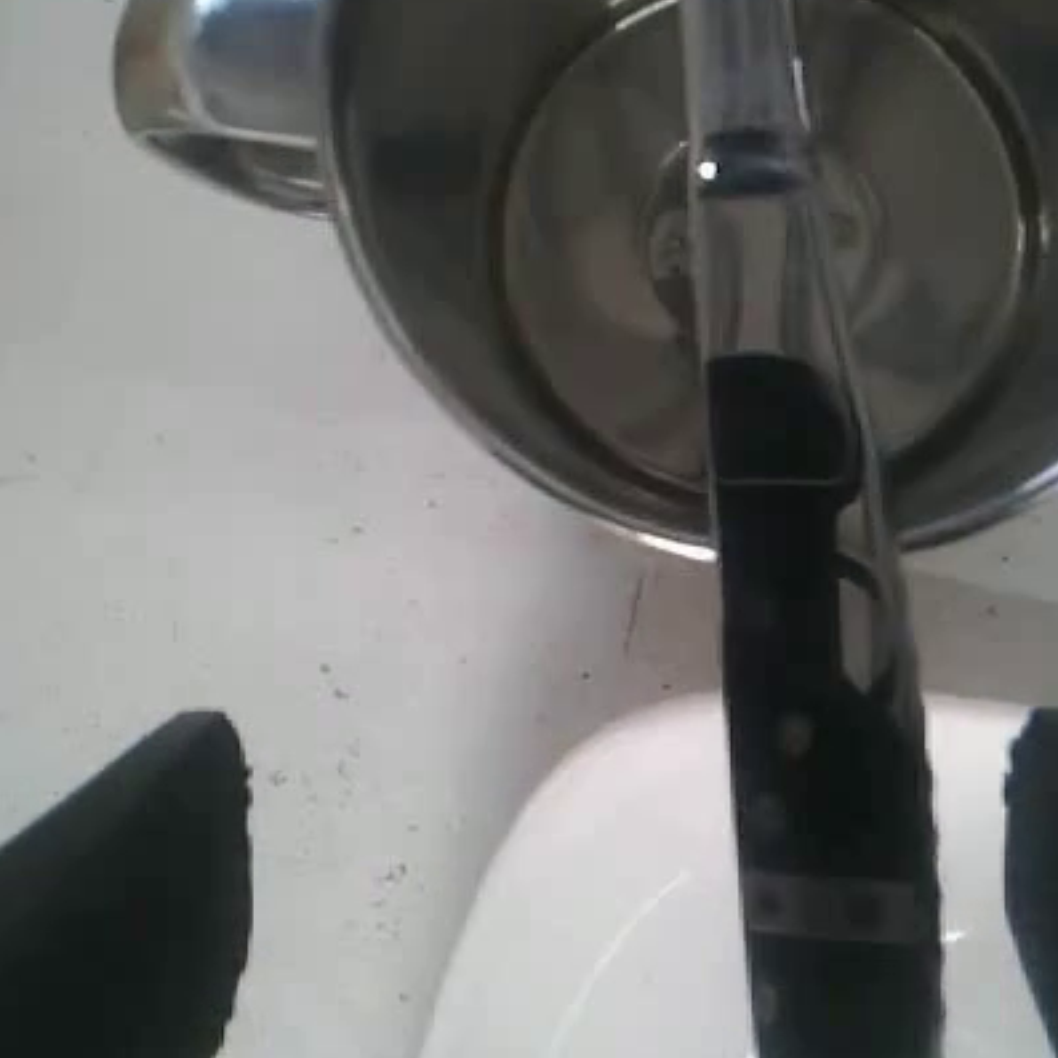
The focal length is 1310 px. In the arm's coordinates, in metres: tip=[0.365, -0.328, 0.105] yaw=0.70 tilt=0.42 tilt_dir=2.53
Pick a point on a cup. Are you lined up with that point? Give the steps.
Cup: at (563, 222)
Going straight down, the gripper lands at: (663, 730)
Error right in the image ≈ -0.016 m
Error up in the image ≈ 0.068 m
Image right, in the arm's axes = (cos(yaw), sin(yaw)) = (cos(0.70), sin(0.70)) = (0.765, 0.644)
Image up, in the arm's axes = (-sin(yaw), cos(yaw)) = (-0.644, 0.765)
Move = error right * image right + error up * image up = -0.016 * (0.765, 0.644) + 0.068 * (-0.644, 0.765) = (-0.056, 0.042) m
Target = tip + move = (0.365, -0.328) + (-0.056, 0.042) = (0.309, -0.286) m
Distance to move = sqrt((-0.056)^2 + 0.042^2) = 0.070 m
Lined up (within 0.02 m)? 0.070 >= 0.02, so no
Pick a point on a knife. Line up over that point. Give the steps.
Knife: at (808, 678)
Going straight down, the gripper lands at: (663, 730)
Error right in the image ≈ 0.017 m
Error up in the image ≈ 0.013 m
Image right, in the arm's axes = (cos(yaw), sin(yaw)) = (cos(0.70), sin(0.70)) = (0.765, 0.644)
Image up, in the arm's axes = (-sin(yaw), cos(yaw)) = (-0.644, 0.765)
Move = error right * image right + error up * image up = 0.017 * (0.765, 0.644) + 0.013 * (-0.644, 0.765) = (0.005, 0.021) m
Target = tip + move = (0.365, -0.328) + (0.005, 0.021) = (0.370, -0.307) m
Distance to move = sqrt(0.005^2 + 0.021^2) = 0.022 m
Lined up before the move (within 0.02 m)? 0.022 >= 0.02, so no
